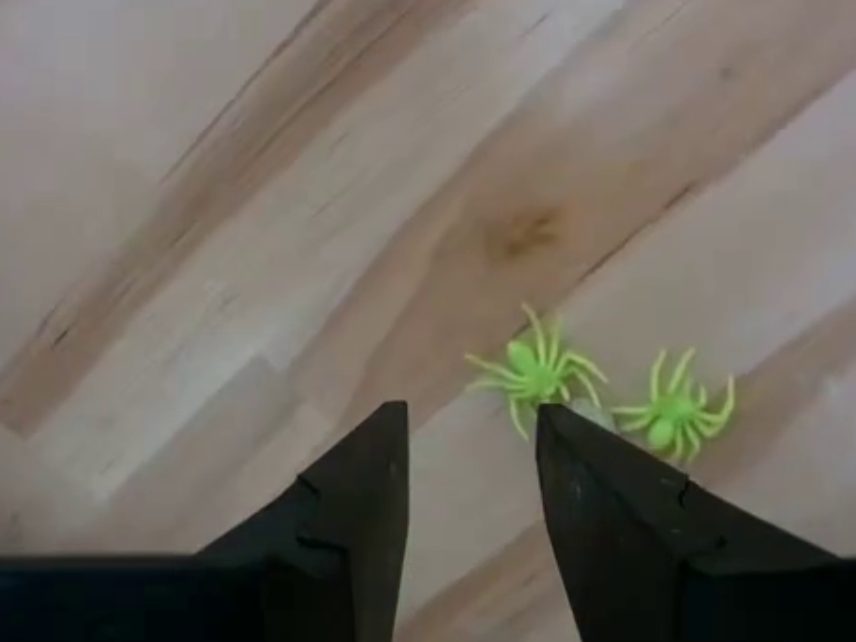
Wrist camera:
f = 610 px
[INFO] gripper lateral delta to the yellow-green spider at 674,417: right by 5 centimeters
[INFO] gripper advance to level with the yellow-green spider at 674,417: 4 centimeters
